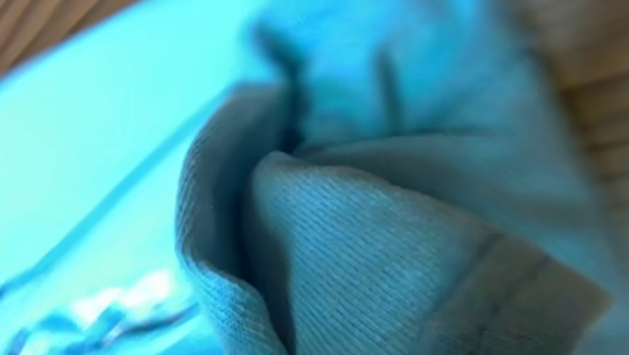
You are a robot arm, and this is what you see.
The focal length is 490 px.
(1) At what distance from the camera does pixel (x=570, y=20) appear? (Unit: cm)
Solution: Roughly 12.3cm
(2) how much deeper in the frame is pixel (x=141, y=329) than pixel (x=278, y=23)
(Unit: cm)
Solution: Roughly 7.0cm
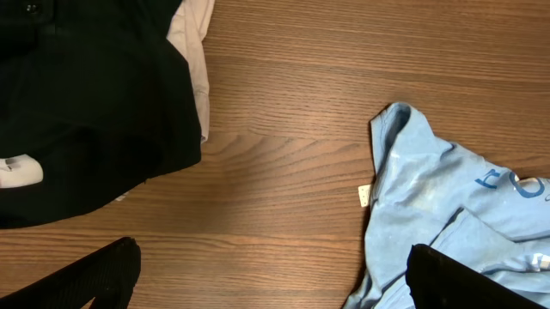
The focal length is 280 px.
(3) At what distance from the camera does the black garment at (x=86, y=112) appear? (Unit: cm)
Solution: Roughly 17.6cm
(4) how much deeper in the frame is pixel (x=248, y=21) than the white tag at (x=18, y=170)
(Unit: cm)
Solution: Roughly 13.6cm
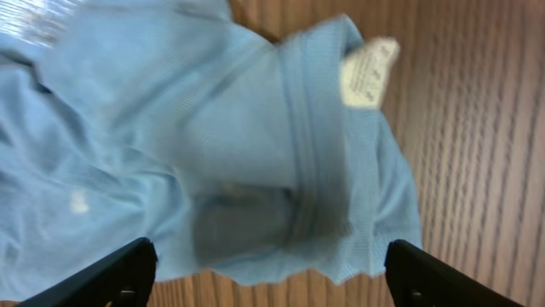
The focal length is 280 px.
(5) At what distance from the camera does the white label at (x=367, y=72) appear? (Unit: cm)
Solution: Roughly 11.3cm
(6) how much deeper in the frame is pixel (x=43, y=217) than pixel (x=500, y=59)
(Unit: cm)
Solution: Roughly 4.8cm
